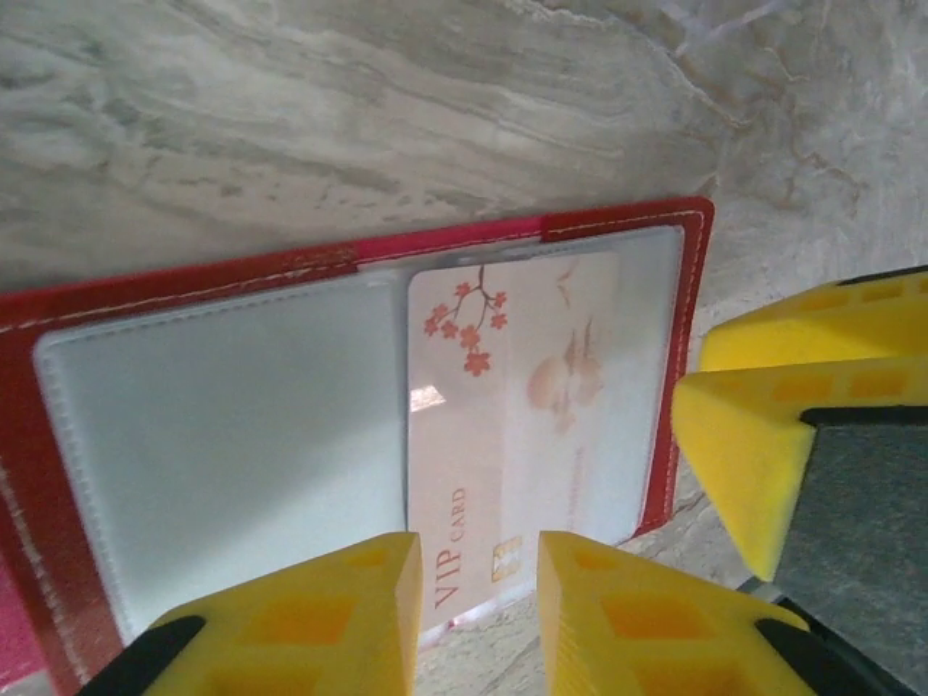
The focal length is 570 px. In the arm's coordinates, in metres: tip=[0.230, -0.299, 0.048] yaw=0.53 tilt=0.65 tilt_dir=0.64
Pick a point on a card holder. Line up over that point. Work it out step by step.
Card holder: pixel (435, 239)
Spot straight below the gripper: (380, 469)
Error right in the image ≈ 0.015 m
Error up in the image ≈ 0.046 m
Image right, in the arm's axes = (cos(yaw), sin(yaw)) = (cos(0.53), sin(0.53)) = (0.863, 0.506)
Image up, in the arm's axes = (-sin(yaw), cos(yaw)) = (-0.506, 0.863)
Move = error right × image right + error up × image up = 0.015 × (0.863, 0.506) + 0.046 × (-0.506, 0.863) = (-0.010, 0.047) m
Goal = tip + move = (0.230, -0.299) + (-0.010, 0.047) = (0.220, -0.252) m
Length of the move = √((-0.010)² + 0.047²) = 0.048 m
Already lined up (within 0.02 m)? 0.048 ≥ 0.02, so no
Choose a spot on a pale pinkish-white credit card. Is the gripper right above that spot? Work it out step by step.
Pale pinkish-white credit card: pixel (508, 392)
Spot straight below the gripper: (380, 469)
Error right in the image ≈ 0.033 m
Error up in the image ≈ 0.009 m
Image right, in the arm's axes = (cos(yaw), sin(yaw)) = (cos(0.53), sin(0.53)) = (0.863, 0.506)
Image up, in the arm's axes = (-sin(yaw), cos(yaw)) = (-0.506, 0.863)
Move = error right × image right + error up × image up = 0.033 × (0.863, 0.506) + 0.009 × (-0.506, 0.863) = (0.024, 0.024) m
Goal = tip + move = (0.230, -0.299) + (0.024, 0.024) = (0.254, -0.275) m
Length of the move = √(0.024² + 0.024²) = 0.034 m
Lined up (within 0.02 m)? 0.034 ≥ 0.02, so no
